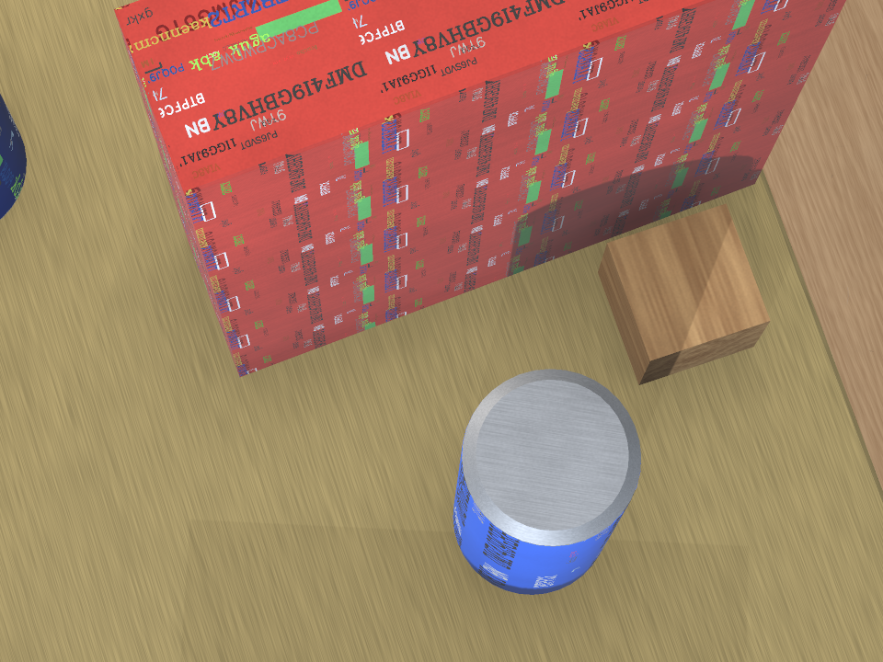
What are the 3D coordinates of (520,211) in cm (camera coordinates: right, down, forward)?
(2.5, -3.8, 83.8)

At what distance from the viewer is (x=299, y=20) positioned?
689 millimetres

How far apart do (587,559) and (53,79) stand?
263mm

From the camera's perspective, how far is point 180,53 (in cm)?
68.6

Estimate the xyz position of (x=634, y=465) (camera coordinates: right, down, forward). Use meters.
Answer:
(0.057, 0.040, 0.777)

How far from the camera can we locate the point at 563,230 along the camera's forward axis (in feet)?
2.909

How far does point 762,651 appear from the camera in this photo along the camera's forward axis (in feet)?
2.948

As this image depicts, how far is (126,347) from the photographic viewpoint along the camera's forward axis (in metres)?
0.917

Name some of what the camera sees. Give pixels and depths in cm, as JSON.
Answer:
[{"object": "can", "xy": [544, 480], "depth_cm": 77.4}, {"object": "box", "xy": [444, 139], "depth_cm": 72.2}]

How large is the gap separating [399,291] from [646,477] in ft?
0.361

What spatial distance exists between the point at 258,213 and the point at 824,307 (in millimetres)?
1108

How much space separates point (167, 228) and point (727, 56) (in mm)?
253

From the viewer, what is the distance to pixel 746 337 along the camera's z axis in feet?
2.942

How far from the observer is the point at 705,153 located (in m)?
0.858

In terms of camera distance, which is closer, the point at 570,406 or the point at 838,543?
the point at 570,406

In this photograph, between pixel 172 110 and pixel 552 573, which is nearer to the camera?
pixel 172 110

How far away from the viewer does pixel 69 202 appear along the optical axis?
92.8cm
